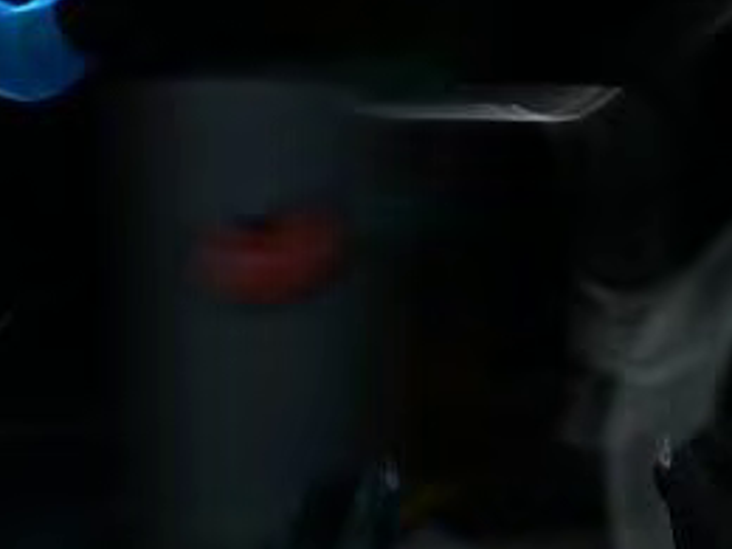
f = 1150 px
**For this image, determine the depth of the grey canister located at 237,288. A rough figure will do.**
0.56 meters.

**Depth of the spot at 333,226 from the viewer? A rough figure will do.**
0.56 meters.

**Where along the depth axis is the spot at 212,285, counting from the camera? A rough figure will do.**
0.56 meters.

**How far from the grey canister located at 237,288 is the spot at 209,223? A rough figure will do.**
0.03 meters.

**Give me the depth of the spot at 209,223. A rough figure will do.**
0.56 meters.

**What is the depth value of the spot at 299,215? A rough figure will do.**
0.55 meters.

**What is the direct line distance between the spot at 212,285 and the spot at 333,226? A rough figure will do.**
0.07 meters.

